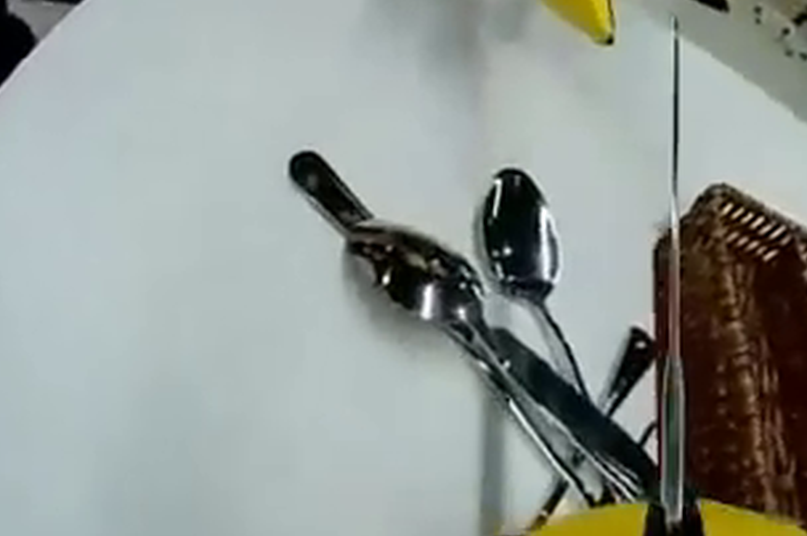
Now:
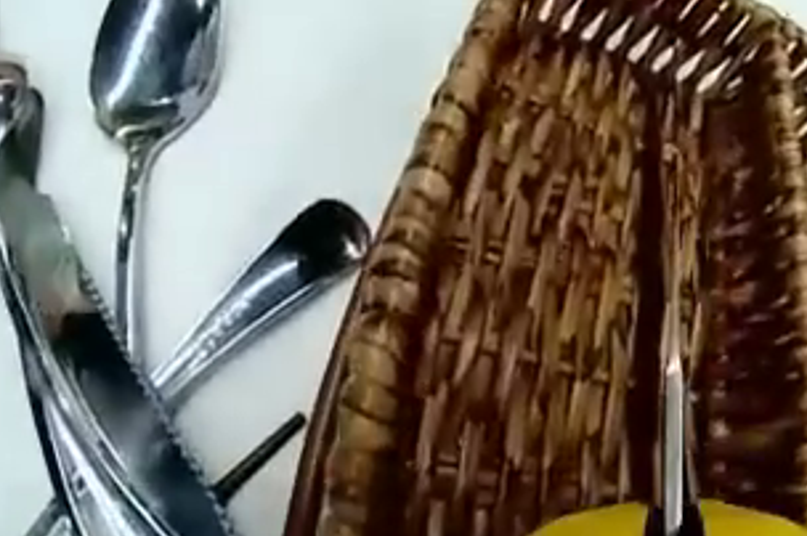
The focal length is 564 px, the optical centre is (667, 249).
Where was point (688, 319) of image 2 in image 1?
[770, 374]
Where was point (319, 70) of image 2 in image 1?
[591, 258]
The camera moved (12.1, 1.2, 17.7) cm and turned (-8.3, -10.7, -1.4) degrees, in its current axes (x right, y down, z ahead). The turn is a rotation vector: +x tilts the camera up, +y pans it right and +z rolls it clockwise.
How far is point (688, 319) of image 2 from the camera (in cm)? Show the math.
In image 1: (770, 374)
Lens distortion: small
Without the rotation = (770, 374) rotated by (8.3, 10.7, 1.4) degrees = (878, 298)
Parallax in x = 878 - 688 = 190 px
Pixels from centre = 878 - 667 = 211 px
Depth = (focal length × move right - pixels from centre × move ahead) / parallax = (564 × 12.1 - 211 × 17.7) / 190 = (6824.4 - 3734.7) / 190 = 3089.7 / 190 = 16.3 cm
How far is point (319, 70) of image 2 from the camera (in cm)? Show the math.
In image 1: (591, 258)
Lens distortion: too large to triangulate
Estimated depth ≈ 13.9 cm
